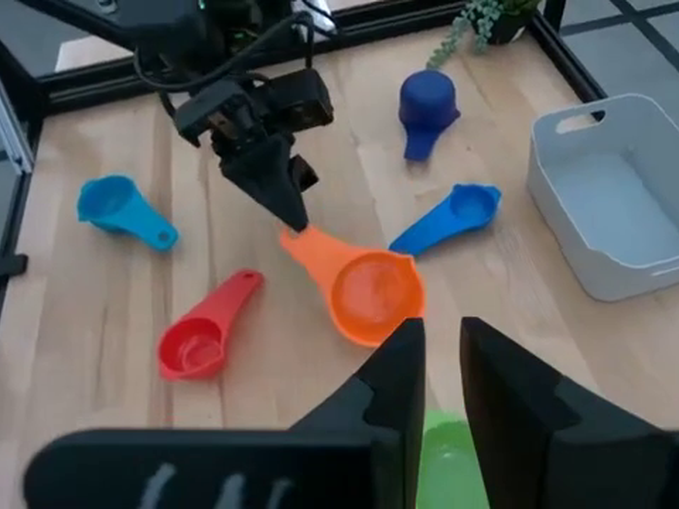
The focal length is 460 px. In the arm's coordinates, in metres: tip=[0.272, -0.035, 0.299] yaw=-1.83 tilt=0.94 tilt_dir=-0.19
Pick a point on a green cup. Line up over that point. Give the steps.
Green cup: at (451, 485)
Spot straight below the gripper: (443, 490)
Offset right in the picture ≈ 0.007 m
Offset up in the picture ≈ 0.003 m
Picture right, in the arm's axes = (cos(yaw), sin(yaw)) = (cos(-1.83), sin(-1.83)) = (-0.256, -0.967)
Picture up, in the arm's axes = (-sin(yaw), cos(yaw)) = (0.967, -0.256)
Move = offset right × picture right + offset up × picture up = 0.007 × (-0.256, -0.967) + 0.003 × (0.967, -0.256) = (0.001, -0.008) m
Goal = tip + move = (0.272, -0.035) + (0.001, -0.008) = (0.273, -0.043) m
Length of the move = √(0.001² + (-0.008)²) = 0.008 m
Lined up already (within 0.02 m)? 0.008 < 0.02, so yes
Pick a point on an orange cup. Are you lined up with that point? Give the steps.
Orange cup: at (367, 277)
Spot straight below the gripper: (443, 490)
Offset right in the picture ≈ -0.059 m
Offset up in the picture ≈ 0.160 m
Picture right, in the arm's axes = (cos(yaw), sin(yaw)) = (cos(-1.83), sin(-1.83)) = (-0.256, -0.967)
Picture up, in the arm's axes = (-sin(yaw), cos(yaw)) = (0.967, -0.256)
Move = offset right × picture right + offset up × picture up = -0.059 × (-0.256, -0.967) + 0.160 × (0.967, -0.256) = (0.170, 0.016) m
Goal = tip + move = (0.272, -0.035) + (0.170, 0.016) = (0.442, -0.019) m
Length of the move = √(0.170² + 0.016²) = 0.171 m
Lined up (within 0.02 m)? 0.171 ≥ 0.02, so no
